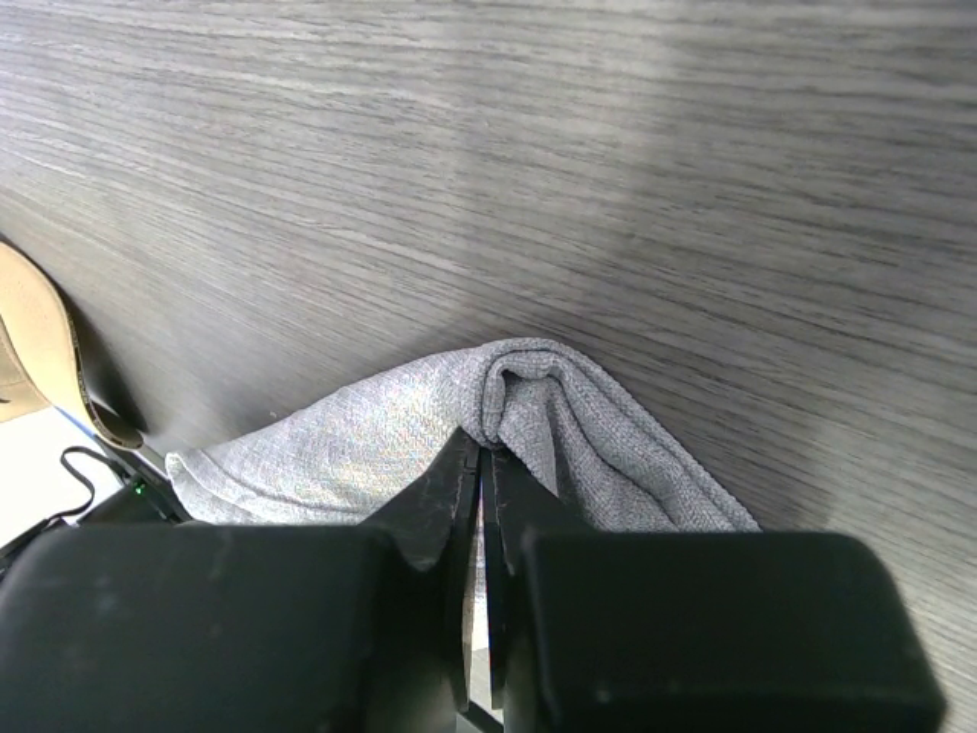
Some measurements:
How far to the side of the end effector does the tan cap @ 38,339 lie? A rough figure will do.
Left 0.29 metres.
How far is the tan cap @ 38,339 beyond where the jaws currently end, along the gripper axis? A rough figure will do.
About 0.17 metres.
